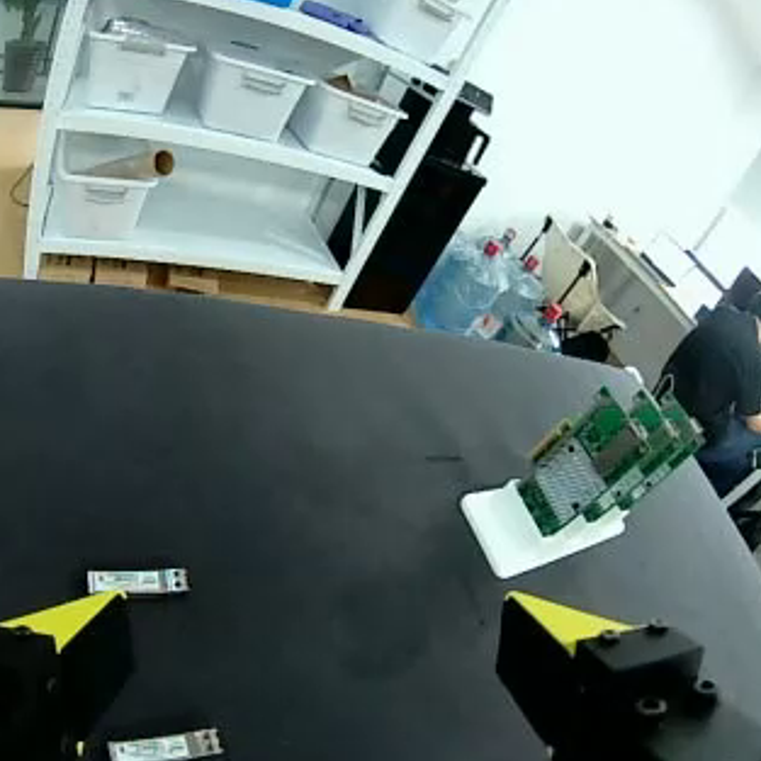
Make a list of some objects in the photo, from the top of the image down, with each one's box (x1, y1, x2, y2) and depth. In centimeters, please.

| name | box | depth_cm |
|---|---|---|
| white plastic bin | [88, 29, 197, 114] | 106.9 |
| white plastic bin | [199, 44, 314, 141] | 120.9 |
| white metal shelf | [56, 78, 391, 192] | 120.7 |
| white plastic bin | [289, 83, 406, 165] | 135.8 |
| white plastic bin | [51, 139, 158, 238] | 129.6 |
| brown cardboard tube | [78, 148, 175, 180] | 129.3 |
| white metal shelf | [41, 182, 343, 284] | 162.1 |
| large water bottle | [418, 241, 506, 336] | 195.3 |
| large water bottle | [467, 255, 545, 340] | 206.8 |
| green circuit board | [518, 389, 700, 535] | 33.8 |
| white plastic stand | [460, 479, 625, 579] | 40.6 |

